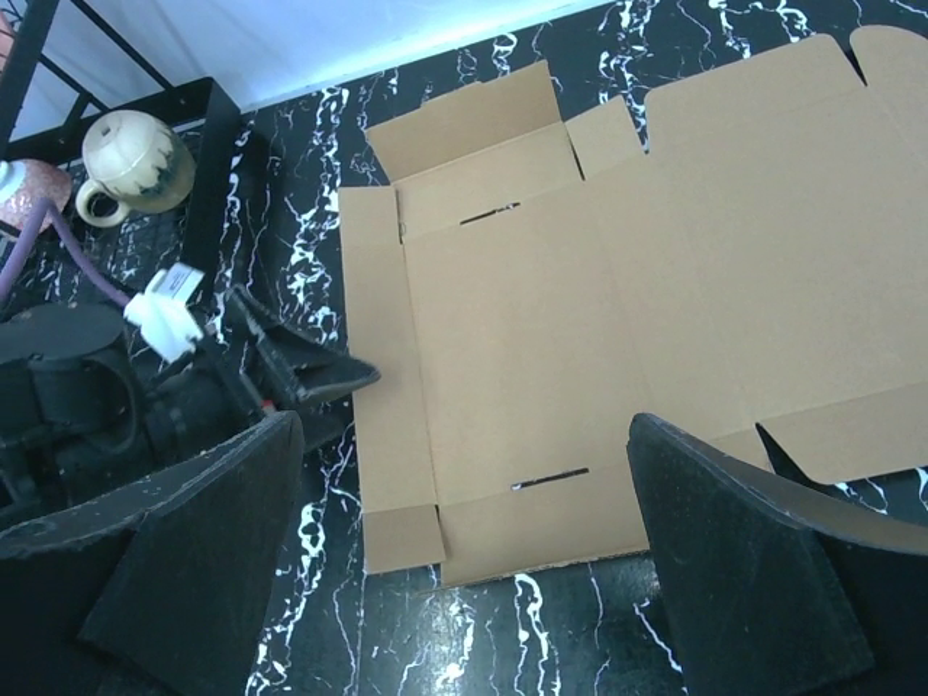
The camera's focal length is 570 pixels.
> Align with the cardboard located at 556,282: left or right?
right
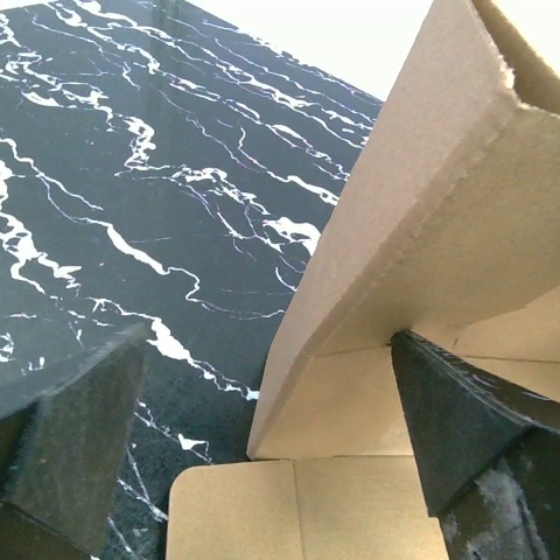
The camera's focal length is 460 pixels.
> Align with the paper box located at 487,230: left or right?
right
